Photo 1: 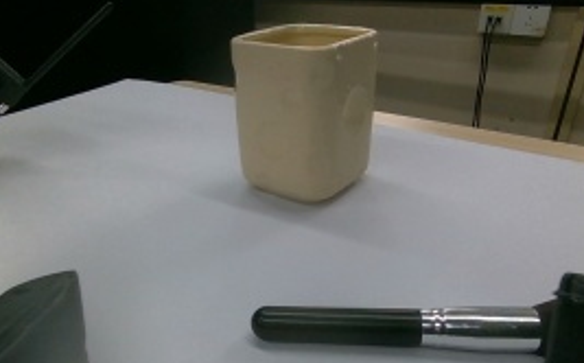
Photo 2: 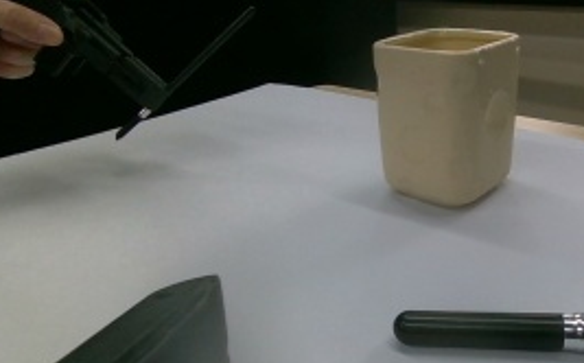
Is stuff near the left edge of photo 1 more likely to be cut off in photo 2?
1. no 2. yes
1.
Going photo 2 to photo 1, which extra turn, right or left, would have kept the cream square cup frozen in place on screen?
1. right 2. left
2.
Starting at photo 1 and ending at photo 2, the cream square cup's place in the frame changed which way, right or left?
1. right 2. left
1.
